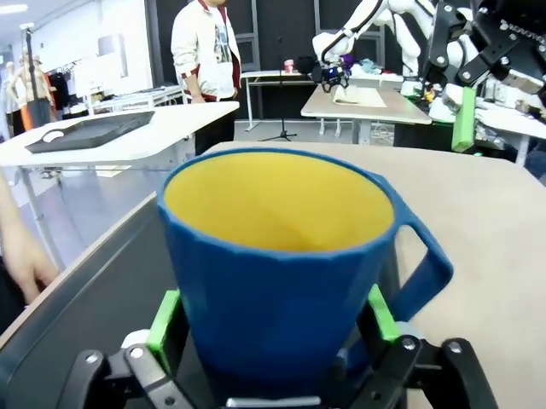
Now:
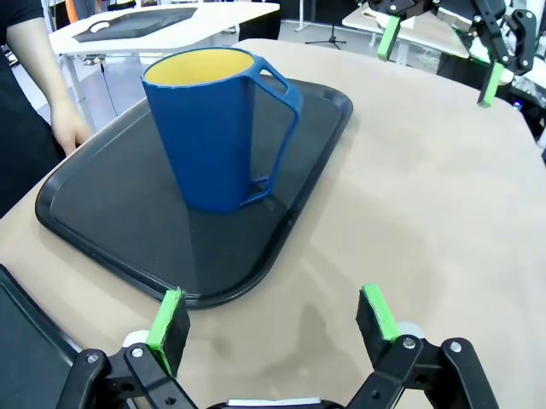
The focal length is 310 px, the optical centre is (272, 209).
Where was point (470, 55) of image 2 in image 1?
[432, 120]
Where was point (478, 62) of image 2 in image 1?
[441, 124]
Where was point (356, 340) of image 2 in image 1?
out of view
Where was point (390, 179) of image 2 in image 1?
[464, 295]
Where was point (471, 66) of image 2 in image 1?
[435, 130]
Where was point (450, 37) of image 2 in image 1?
[406, 107]
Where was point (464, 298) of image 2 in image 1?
out of view
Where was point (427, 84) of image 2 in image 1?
[432, 163]
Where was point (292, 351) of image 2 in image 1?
out of view
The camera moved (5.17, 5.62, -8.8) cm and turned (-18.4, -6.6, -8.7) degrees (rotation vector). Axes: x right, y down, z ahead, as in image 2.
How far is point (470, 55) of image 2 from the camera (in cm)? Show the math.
Match in image 1: (432, 120)
Lens distortion: too large to triangulate
Depth ≈ 110.1 cm
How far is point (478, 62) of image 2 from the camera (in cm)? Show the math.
Match in image 1: (441, 124)
Lens distortion: too large to triangulate
Depth ≈ 109.5 cm
